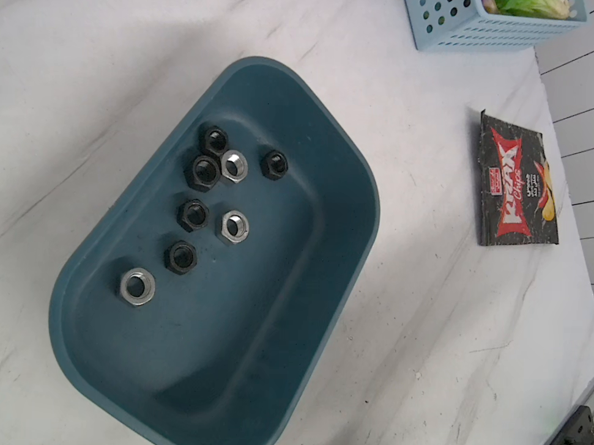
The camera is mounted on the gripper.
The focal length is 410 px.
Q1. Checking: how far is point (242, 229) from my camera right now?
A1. Seen from the camera, point (242, 229) lies at a depth of 32.4 centimeters.

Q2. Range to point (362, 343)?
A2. The picture puts point (362, 343) at a depth of 39.8 centimeters.

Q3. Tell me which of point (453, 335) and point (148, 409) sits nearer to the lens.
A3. In this photo, of point (453, 335) and point (148, 409), the one closer to the camera is point (148, 409).

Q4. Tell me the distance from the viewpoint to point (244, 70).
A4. The depth of point (244, 70) is 29.0 centimeters.

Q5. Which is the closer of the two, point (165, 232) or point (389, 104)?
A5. Of point (165, 232) and point (389, 104), the camera is closer to point (165, 232).

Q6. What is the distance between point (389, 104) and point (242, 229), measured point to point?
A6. Point (389, 104) and point (242, 229) are 24.1 centimeters apart.

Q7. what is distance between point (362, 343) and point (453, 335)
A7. The actual distance between point (362, 343) and point (453, 335) is close to 14.1 centimeters.

